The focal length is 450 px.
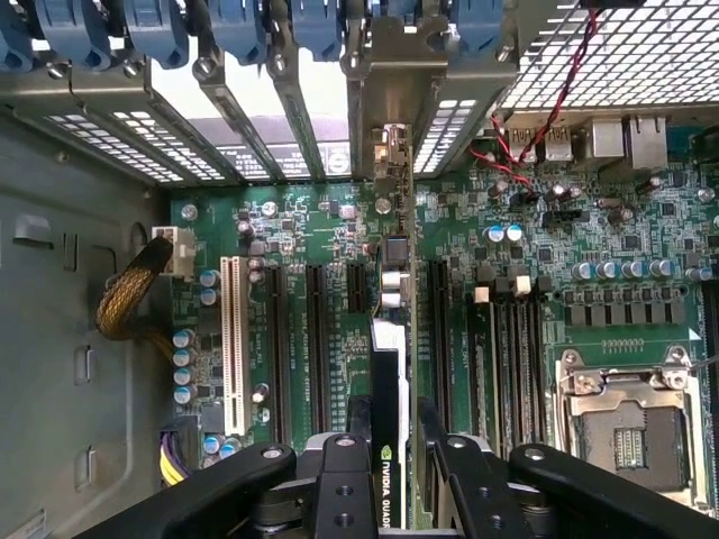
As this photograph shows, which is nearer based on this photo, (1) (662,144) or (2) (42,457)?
(2) (42,457)

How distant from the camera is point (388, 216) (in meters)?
0.227

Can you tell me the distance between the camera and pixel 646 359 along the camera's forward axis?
22.5 cm

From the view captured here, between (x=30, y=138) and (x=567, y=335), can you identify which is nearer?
(x=30, y=138)

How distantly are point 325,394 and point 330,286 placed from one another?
54 millimetres

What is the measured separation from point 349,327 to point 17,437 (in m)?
0.137

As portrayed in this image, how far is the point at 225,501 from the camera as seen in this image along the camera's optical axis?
0.091 metres

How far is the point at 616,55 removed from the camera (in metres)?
0.147

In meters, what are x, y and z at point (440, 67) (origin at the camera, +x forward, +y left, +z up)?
(0.120, -0.022, 0.056)

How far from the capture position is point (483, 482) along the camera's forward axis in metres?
0.094

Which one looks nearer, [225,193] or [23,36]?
[23,36]

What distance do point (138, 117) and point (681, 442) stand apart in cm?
28.1

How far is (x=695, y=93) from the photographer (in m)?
0.184

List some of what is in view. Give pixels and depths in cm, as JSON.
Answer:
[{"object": "motherboard", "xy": [305, 225], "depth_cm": 22.7}, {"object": "gpu", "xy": [388, 371], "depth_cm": 14.4}]

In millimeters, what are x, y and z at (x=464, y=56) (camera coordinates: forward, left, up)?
(119, -28, 59)

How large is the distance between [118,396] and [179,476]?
4.3cm

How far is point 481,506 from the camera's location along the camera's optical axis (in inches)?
3.23

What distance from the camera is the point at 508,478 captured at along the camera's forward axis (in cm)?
10.3
